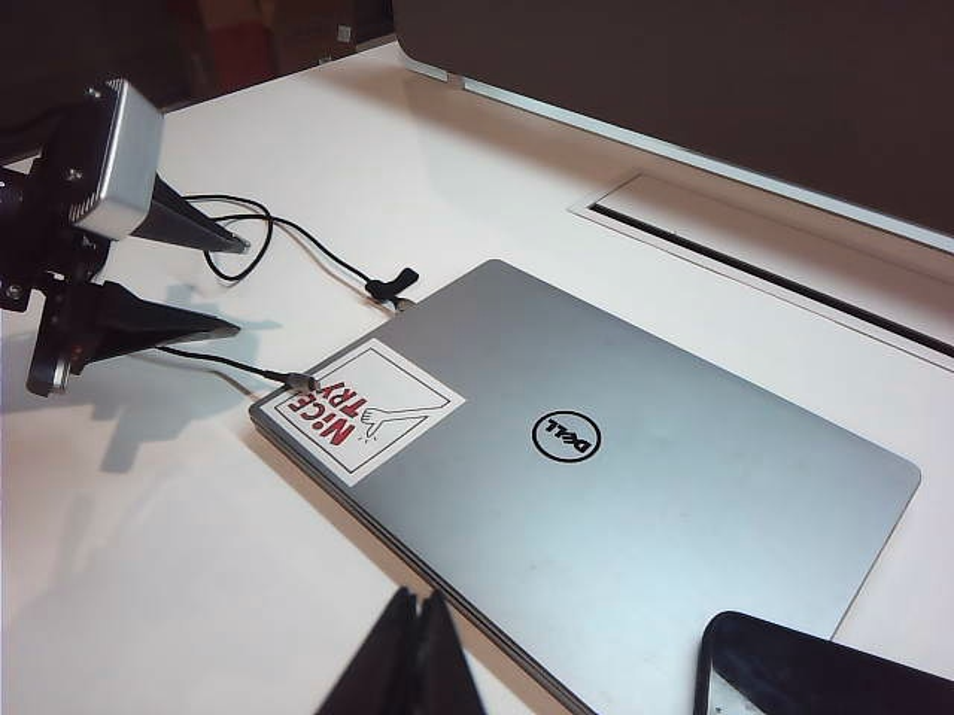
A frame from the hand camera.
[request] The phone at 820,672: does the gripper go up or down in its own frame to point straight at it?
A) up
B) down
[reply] B
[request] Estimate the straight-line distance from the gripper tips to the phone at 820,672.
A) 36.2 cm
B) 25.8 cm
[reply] B
